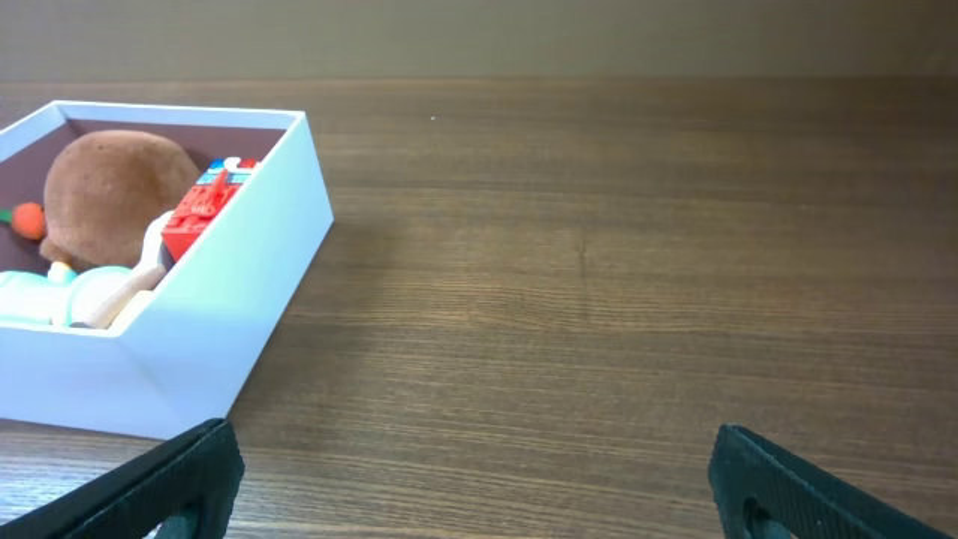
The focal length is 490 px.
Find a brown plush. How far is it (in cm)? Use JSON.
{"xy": [124, 172], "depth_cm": 29.3}
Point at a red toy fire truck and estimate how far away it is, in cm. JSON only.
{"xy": [228, 172], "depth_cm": 30.5}
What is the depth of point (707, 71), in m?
0.568
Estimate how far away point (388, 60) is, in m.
0.580
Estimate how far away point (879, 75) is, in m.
0.563
